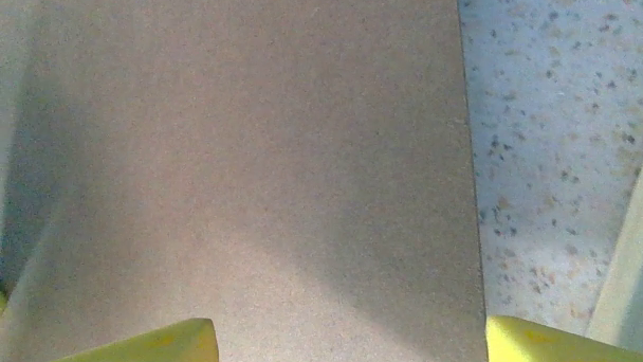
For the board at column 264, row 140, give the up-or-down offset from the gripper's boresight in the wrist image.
Shift 0.8 in up to line up.
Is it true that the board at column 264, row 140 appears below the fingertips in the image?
No.
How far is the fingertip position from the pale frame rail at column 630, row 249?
Something like 3.5 in.
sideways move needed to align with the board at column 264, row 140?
Probably 1.2 in to the left.
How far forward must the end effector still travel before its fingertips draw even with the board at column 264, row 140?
I'd say 3.0 in.
